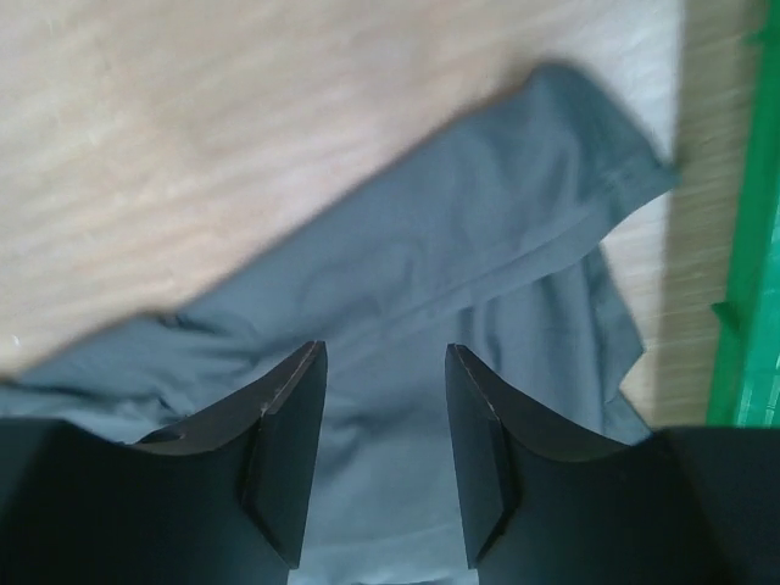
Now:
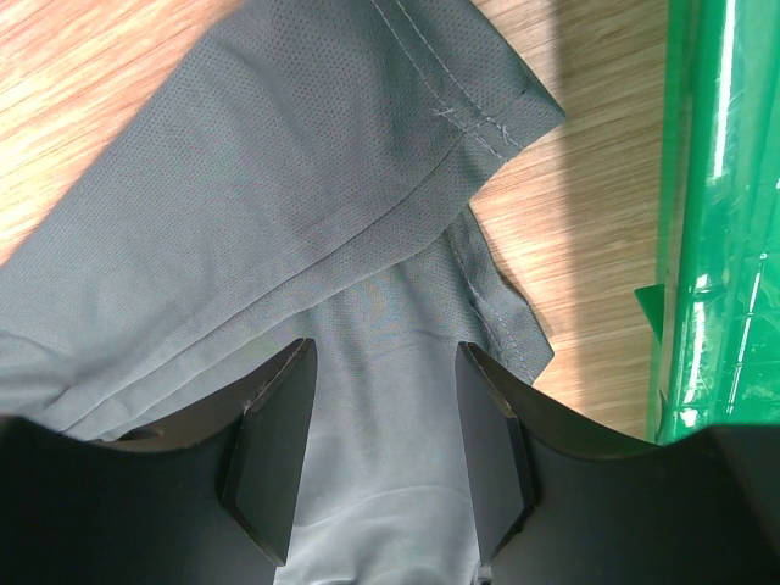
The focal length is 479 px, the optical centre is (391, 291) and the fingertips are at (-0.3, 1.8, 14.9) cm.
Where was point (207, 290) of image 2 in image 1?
[403, 287]
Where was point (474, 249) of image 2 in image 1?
[600, 270]
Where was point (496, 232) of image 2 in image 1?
[617, 258]
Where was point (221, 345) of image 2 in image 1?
[399, 329]
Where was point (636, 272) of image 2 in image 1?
[708, 295]
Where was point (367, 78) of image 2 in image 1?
[571, 153]
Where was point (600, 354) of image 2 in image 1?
[676, 357]
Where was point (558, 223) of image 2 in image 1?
[659, 256]
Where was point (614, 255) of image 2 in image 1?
[695, 281]
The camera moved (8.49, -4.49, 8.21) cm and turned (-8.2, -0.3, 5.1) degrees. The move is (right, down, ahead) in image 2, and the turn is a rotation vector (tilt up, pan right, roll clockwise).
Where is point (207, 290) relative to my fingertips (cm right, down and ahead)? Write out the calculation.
Same point in image 1: (403, 287)
Lens distortion: small
With the camera's turn undone = (403, 287) rotated by (8.2, 0.3, -5.1) degrees = (402, 217)
Disparity in x = 402 - 207 = 195 px
Pixels from centre = 402 - 391 = 11 px
Depth = (focal length * move right - pixels from centre * move ahead) / disparity = (479 * 8.49 - 11 * 8.21) / 195 = (4066.71 - 90.31) / 195 = 3976.4 / 195 = 20.4 cm
Right of the camera = (x - centre x) * depth / focal length = (207 - 391) * 20.4 / 479 = -7.8 cm
Down from the camera = (y - centre y) * depth / focal length = (290 - 291) * 20.4 / 479 = 0.0 cm
Offset = (right, down, depth) - fingertips = (-7.8, 0.0, 20.4) - (-0.3, 1.8, 14.9) = (-7.5, -1.8, 5.5) cm
If I closed now, would that point be between the fingertips? no
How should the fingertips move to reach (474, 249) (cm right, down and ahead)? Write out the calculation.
Same point in image 1: (600, 270)
Lens distortion: small
With the camera's turn undone = (600, 270) rotated by (8.2, 0.3, -5.1) degrees = (601, 181)
Disparity in x = 601 - 474 = 127 px
Pixels from centre = 601 - 391 = 210 px
Depth = (focal length * move right - pixels from centre * move ahead) / disparity = (479 * 8.49 - 210 * 8.21) / 127 = (4066.71 - 1724.1) / 127 = 2342.61 / 127 = 18.4 cm
Right of the camera = (x - centre x) * depth / focal length = (474 - 391) * 18.4 / 479 = 3.2 cm
Down from the camera = (y - centre y) * depth / focal length = (249 - 291) * 18.4 / 479 = -1.6 cm
Offset = (right, down, depth) - fingertips = (3.2, -1.6, 18.4) - (-0.3, 1.8, 14.9) = (3.5, -3.4, 3.5) cm
If I closed now, would that point be between the fingertips? no
